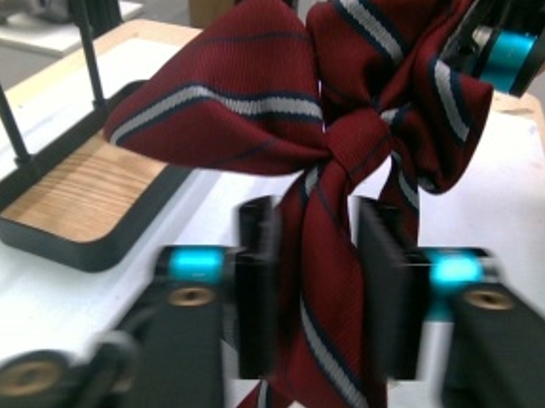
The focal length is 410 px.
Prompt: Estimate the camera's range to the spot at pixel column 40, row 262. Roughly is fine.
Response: 11 inches

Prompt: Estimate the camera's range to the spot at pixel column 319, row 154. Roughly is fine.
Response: 4 inches

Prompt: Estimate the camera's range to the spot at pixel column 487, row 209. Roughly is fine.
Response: 13 inches

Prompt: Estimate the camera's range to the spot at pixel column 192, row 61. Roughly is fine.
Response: 4 inches

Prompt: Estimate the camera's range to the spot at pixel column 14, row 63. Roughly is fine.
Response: 69 inches

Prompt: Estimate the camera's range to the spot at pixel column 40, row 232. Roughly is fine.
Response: 10 inches

